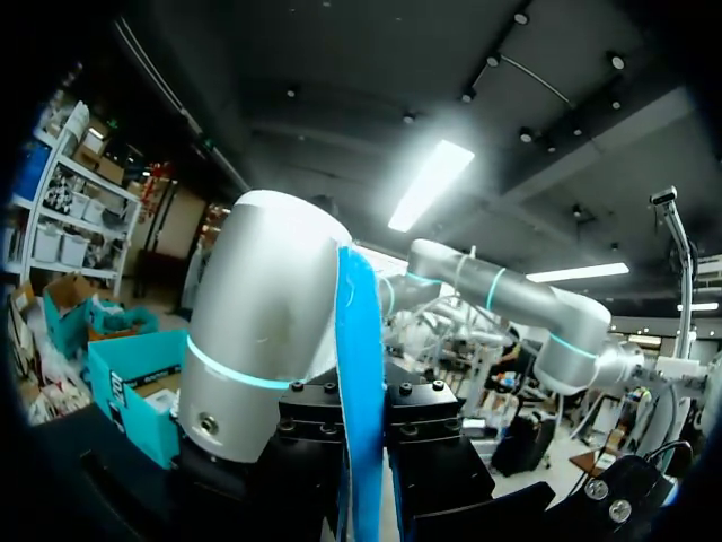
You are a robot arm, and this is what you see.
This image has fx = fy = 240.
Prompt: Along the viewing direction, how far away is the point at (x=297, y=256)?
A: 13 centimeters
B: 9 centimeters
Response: A

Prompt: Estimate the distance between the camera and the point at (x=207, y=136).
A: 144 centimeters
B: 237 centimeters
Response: B

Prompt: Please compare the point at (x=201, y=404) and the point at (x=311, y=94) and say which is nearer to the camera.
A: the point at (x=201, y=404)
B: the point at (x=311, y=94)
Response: A

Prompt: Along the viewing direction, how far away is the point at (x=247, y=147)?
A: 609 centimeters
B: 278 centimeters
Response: B

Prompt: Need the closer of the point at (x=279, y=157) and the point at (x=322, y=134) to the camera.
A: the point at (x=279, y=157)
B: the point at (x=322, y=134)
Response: B

